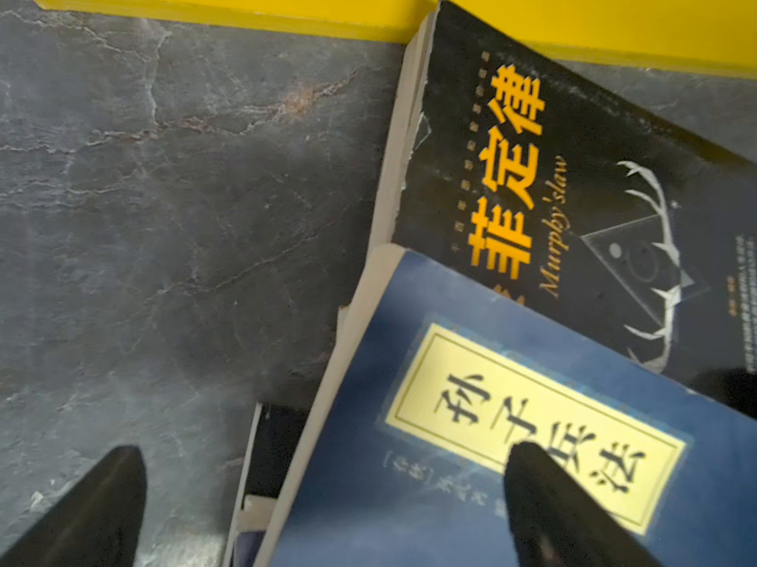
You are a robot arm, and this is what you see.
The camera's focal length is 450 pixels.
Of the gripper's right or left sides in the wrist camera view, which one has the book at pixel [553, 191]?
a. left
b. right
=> b
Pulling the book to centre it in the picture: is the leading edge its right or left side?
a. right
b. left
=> b
